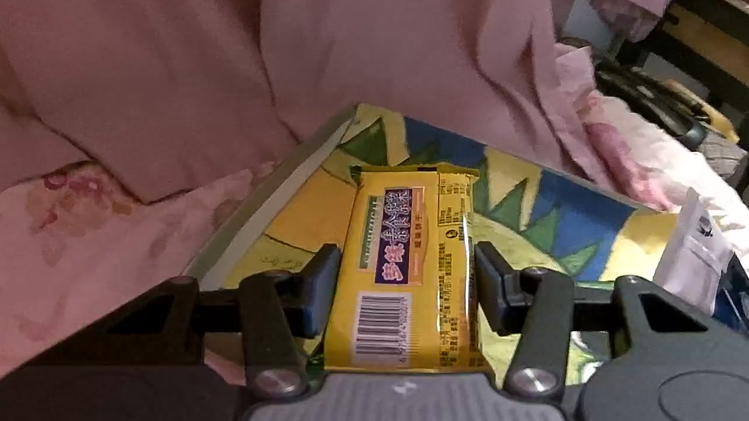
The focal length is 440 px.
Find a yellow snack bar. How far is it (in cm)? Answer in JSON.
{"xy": [404, 295], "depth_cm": 11.6}
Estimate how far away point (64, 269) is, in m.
0.181
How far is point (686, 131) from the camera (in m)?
0.495
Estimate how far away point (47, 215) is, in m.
0.202
